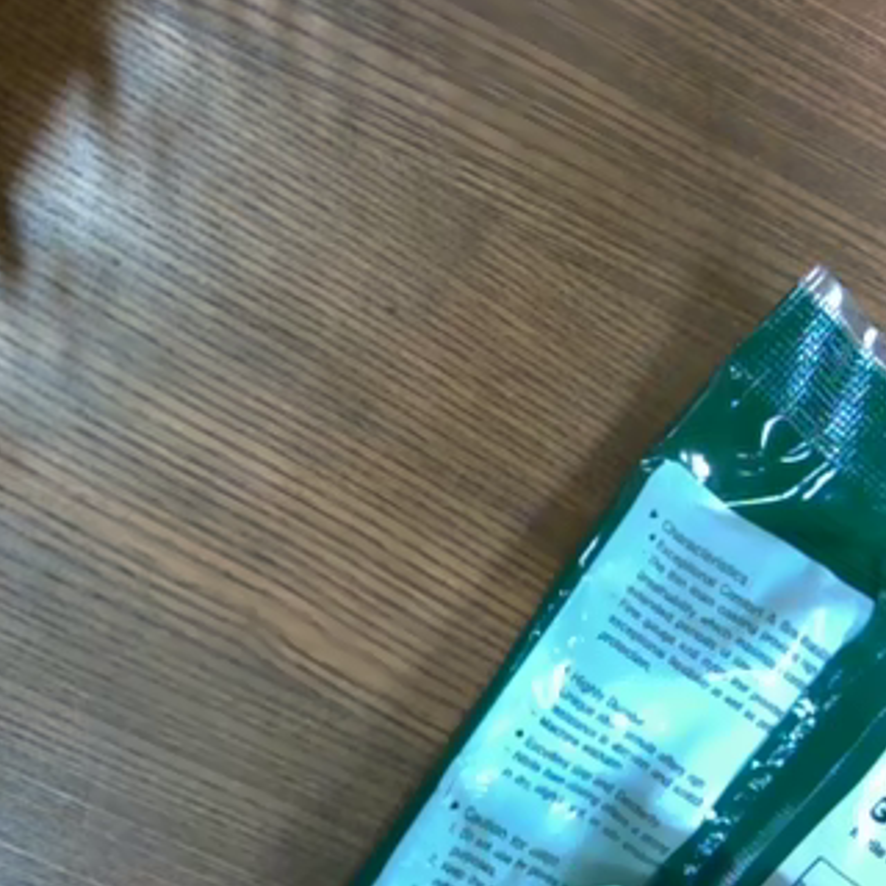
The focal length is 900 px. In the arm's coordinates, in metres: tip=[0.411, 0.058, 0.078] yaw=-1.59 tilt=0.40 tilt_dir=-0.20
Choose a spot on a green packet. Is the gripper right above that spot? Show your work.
Green packet: pixel (807, 726)
Where the gripper would land: (406, 617)
Offset right in the picture ~ 0.078 m
Offset up in the picture ~ -0.020 m
Picture right, in the arm's axes = (cos(yaw), sin(yaw)) = (cos(-1.59), sin(-1.59)) = (-0.019, -1.000)
Picture up, in the arm's axes = (-sin(yaw), cos(yaw)) = (1.000, -0.019)
Move = offset right * picture right + offset up * picture up = 0.078 * (-0.019, -1.000) + (-0.020) * (1.000, -0.019) = (-0.021, -0.078) m
Target = tip + move = (0.411, 0.058) + (-0.021, -0.078) = (0.390, -0.020) m
Length of the move = sqrt((-0.021)**2 + (-0.078)**2) = 0.081 m
Lined up (within 0.02 m)? 0.081 >= 0.02, so no
